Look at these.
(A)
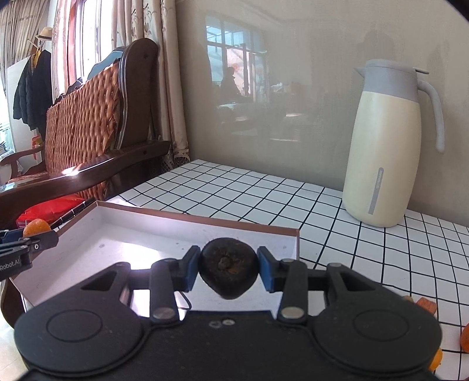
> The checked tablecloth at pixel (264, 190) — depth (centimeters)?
44.3 centimetres.
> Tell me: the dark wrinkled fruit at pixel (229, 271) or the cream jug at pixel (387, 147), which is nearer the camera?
The dark wrinkled fruit.
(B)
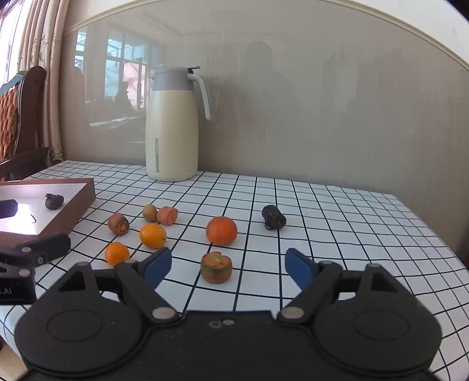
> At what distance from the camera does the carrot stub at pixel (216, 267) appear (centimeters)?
22.2 centimetres.
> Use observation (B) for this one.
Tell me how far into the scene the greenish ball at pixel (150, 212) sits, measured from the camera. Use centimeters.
32.8 centimetres.
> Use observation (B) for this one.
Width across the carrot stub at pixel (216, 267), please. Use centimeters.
3.5 centimetres.
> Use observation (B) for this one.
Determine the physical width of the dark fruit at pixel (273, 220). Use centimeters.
3.0 centimetres.
